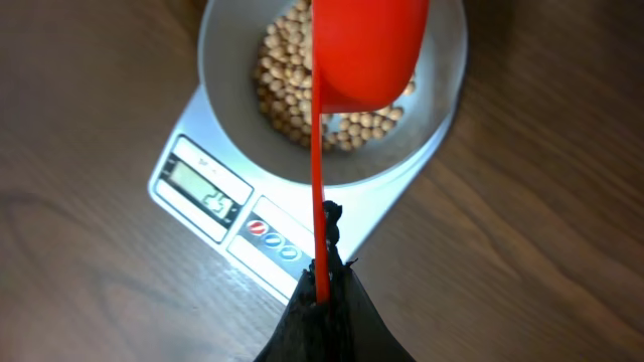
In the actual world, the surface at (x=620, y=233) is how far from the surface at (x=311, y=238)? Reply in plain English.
0.197 m

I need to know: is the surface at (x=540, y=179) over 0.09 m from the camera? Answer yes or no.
yes

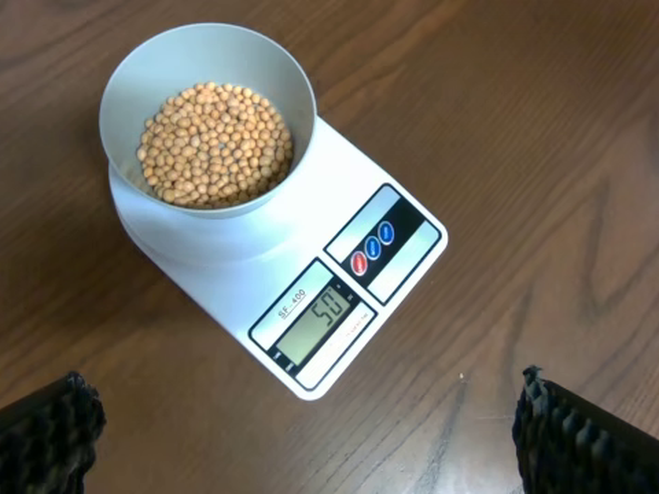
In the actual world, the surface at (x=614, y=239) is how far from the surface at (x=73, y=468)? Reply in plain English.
0.376 m

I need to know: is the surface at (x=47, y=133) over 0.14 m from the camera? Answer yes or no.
yes

